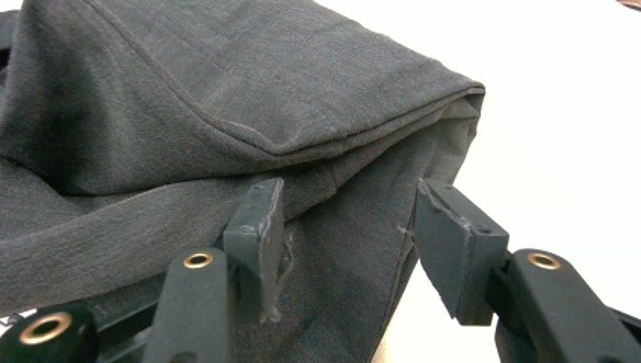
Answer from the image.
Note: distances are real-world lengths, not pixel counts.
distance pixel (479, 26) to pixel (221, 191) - 23.8 centimeters
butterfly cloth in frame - no
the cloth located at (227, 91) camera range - 16.1 centimeters
